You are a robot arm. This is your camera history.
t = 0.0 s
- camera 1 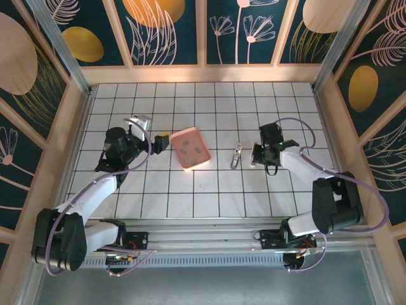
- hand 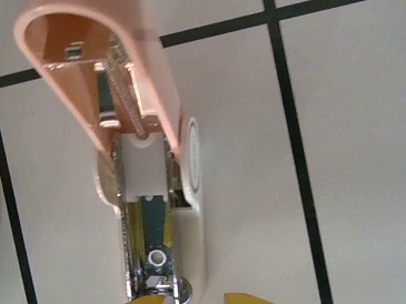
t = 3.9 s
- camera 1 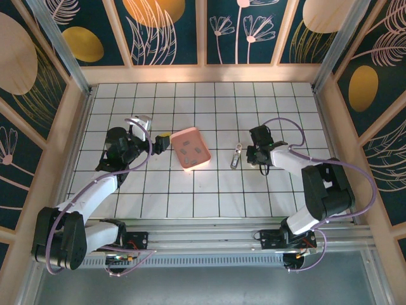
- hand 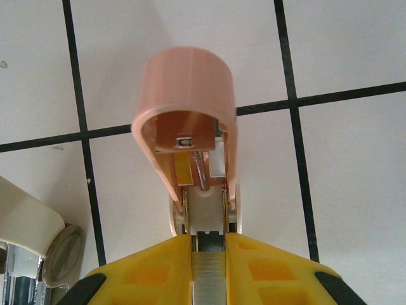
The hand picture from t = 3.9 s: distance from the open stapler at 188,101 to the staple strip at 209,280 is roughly 7.2 cm
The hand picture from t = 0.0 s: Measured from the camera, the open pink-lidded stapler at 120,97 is 10.3 cm away.
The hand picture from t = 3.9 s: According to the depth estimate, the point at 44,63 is 12.3 cm from the camera.
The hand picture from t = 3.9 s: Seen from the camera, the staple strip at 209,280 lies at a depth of 9.2 cm.
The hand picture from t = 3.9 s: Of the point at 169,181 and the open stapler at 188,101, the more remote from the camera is the point at 169,181.
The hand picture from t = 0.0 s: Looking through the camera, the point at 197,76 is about 14.1 cm away.
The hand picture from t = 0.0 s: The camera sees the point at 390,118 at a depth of 13.5 cm.
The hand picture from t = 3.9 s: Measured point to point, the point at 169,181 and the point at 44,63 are 9.9 cm apart.
